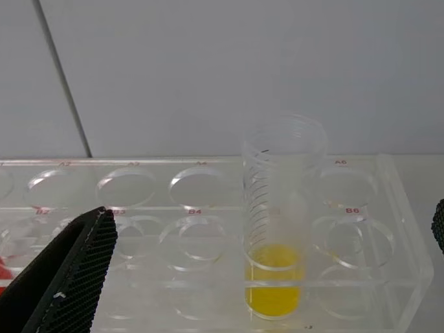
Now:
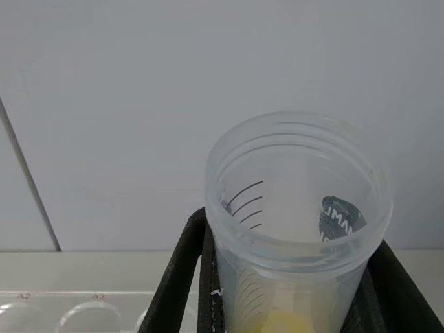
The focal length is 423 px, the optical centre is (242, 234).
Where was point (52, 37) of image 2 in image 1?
out of view
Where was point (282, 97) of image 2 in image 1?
out of view
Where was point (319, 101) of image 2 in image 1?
out of view
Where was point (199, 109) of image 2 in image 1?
out of view
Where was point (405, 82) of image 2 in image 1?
out of view
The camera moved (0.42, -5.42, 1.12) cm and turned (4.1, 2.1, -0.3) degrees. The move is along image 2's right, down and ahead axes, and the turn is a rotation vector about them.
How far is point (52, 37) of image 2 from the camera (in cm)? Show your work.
Match in image 1: out of view, so can't triangulate
Estimated depth ~ 22.2 cm
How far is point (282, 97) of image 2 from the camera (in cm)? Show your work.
Match in image 1: out of view, so can't triangulate
Estimated depth ~ 25.0 cm
